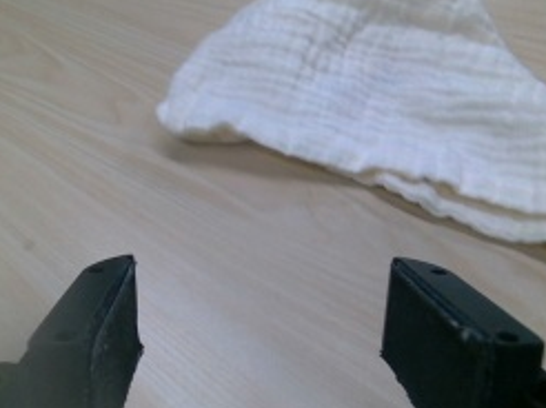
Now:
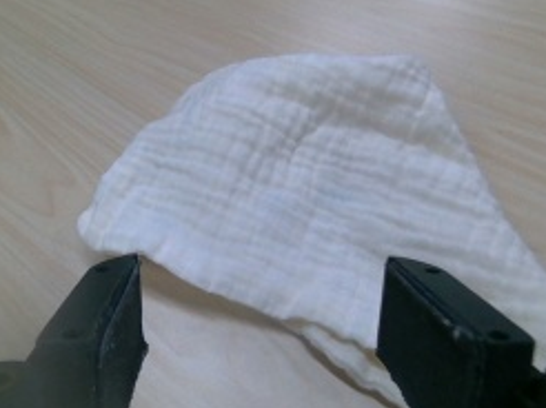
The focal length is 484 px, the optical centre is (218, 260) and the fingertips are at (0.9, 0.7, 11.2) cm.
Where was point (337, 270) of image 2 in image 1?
[397, 136]
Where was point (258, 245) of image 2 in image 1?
[326, 117]
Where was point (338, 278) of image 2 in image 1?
[399, 140]
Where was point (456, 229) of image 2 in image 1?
[500, 89]
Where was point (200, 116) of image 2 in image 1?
[261, 20]
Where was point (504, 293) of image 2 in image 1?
out of view
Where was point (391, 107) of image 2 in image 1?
[431, 2]
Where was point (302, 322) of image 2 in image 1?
[375, 173]
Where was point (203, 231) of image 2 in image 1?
[275, 109]
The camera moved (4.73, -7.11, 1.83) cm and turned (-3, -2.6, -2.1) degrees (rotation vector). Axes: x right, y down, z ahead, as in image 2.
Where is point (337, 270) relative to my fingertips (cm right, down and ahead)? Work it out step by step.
In image 1: (397, 136)
Lens distortion: small
With the camera's turn undone = (397, 136) rotated by (3, 2.6, 2.1) degrees = (430, 113)
Parallax in y = 113 - 270 = -157 px
Pixels from centre = 113 - 260 = -147 px
Depth = (focal length * move down - pixels from centre * move ahead) / parallax = (484 * (-7.11) - (-147) * 1.83) / (-157) = (-3441.24 - (-269.01)) / (-157) = -3172.23 / (-157) = 20.2 cm
Right of the camera = (x - centre x) * depth / focal length = (337 - 218) * 20.2 / 484 = 5.0 cm
Down from the camera = (y - centre y) * depth / focal length = (270 - 260) * 20.2 / 484 = 0.4 cm
From the fingertips = (right, down, depth) - fingertips = (5.0, 0.4, 20.2) - (0.9, 0.7, 11.2) = (4.1, -0.3, 9.0) cm
If I closed now, would that point be between the fingertips? no
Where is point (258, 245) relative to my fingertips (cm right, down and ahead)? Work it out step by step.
In image 1: (326, 117)
Lens distortion: small
With the camera's turn undone = (326, 117) rotated by (3, 2.6, 2.1) degrees = (357, 92)
Parallax in y = 92 - 245 = -153 px
Pixels from centre = 92 - 260 = -168 px
Depth = (focal length * move down - pixels from centre * move ahead) / parallax = (484 * (-7.11) - (-168) * 1.83) / (-153) = (-3441.24 - (-307.44)) / (-153) = -3133.8 / (-153) = 20.5 cm
Right of the camera = (x - centre x) * depth / focal length = (258 - 218) * 20.5 / 484 = 1.7 cm
Down from the camera = (y - centre y) * depth / focal length = (245 - 260) * 20.5 / 484 = -0.6 cm
From the fingertips = (right, down, depth) - fingertips = (1.7, -0.6, 20.5) - (0.9, 0.7, 11.2) = (0.8, -1.3, 9.3) cm
If I closed now, would that point be between the fingertips? no
